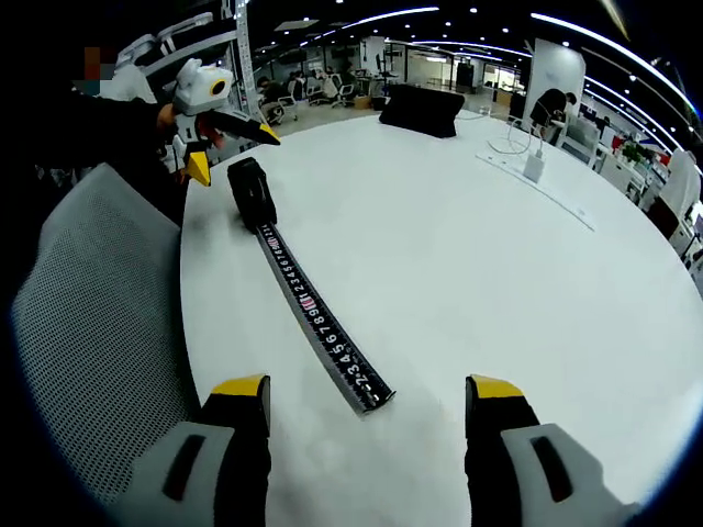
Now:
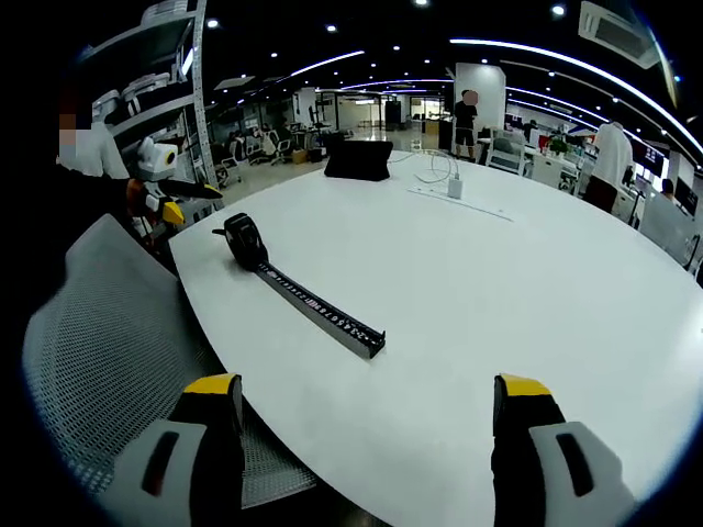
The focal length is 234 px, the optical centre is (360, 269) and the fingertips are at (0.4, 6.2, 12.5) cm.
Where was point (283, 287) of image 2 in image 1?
[275, 258]
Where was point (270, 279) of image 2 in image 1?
[266, 246]
